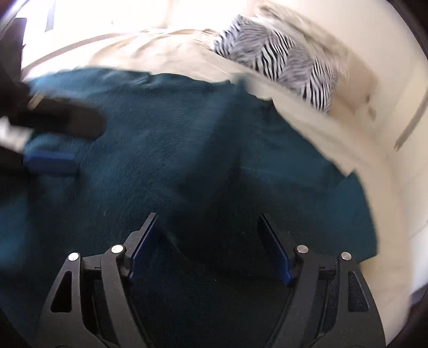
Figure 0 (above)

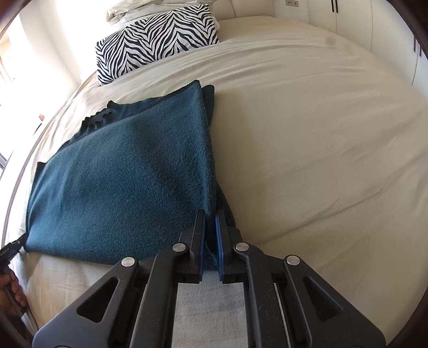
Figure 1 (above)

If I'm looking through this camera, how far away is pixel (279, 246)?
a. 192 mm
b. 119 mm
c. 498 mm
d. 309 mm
b. 119 mm
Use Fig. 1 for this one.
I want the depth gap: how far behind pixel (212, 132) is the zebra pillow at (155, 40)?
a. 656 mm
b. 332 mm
b. 332 mm
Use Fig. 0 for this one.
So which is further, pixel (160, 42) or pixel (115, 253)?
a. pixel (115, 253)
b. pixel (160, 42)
b. pixel (160, 42)
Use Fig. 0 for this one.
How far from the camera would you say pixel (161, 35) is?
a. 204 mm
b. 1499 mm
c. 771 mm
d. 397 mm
d. 397 mm
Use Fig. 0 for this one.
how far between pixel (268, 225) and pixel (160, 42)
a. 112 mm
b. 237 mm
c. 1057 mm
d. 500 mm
d. 500 mm
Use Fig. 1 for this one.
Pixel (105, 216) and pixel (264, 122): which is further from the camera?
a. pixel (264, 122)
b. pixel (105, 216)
a. pixel (264, 122)
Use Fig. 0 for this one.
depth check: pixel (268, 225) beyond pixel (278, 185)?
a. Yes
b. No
b. No
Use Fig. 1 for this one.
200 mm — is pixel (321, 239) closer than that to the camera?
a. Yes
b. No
a. Yes
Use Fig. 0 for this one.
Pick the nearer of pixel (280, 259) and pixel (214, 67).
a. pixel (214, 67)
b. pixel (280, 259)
b. pixel (280, 259)
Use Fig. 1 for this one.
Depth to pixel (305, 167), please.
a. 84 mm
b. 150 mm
b. 150 mm
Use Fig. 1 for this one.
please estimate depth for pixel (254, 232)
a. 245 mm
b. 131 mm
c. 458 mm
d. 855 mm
b. 131 mm
